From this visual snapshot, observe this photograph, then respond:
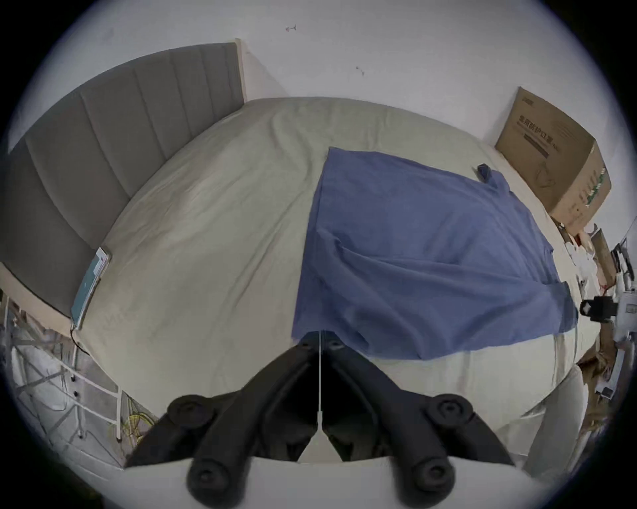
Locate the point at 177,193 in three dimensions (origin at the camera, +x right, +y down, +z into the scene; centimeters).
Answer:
(-28.0, -12.3, 29.4)

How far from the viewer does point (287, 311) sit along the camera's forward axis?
188 mm

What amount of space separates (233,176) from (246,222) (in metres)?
0.134

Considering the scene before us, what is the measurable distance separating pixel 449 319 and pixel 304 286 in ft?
0.582

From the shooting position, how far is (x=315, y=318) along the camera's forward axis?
183mm

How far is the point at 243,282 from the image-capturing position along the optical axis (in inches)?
8.00

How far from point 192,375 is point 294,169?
1.136 ft

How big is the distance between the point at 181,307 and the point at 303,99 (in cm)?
93.7

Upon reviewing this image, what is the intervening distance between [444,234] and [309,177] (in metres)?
0.243

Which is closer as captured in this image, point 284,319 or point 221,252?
point 284,319

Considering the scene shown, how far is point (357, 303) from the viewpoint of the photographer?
190 millimetres

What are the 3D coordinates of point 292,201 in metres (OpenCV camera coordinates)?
(-0.040, -0.081, 0.275)

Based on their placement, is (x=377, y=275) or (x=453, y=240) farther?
(x=453, y=240)

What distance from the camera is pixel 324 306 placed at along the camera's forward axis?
0.191 meters

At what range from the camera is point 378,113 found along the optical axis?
58.4 cm

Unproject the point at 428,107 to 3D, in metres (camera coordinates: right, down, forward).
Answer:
(0.570, -0.771, 0.668)

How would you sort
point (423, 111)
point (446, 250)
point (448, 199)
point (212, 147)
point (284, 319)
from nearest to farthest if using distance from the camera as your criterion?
point (284, 319) → point (446, 250) → point (448, 199) → point (212, 147) → point (423, 111)

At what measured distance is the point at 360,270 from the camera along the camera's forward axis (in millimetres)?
212

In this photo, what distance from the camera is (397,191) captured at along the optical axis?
30.1 cm

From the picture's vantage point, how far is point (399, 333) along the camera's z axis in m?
0.173

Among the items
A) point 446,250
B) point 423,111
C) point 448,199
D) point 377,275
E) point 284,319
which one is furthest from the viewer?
point 423,111

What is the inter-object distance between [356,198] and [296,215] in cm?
9.8

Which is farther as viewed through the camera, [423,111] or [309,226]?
[423,111]
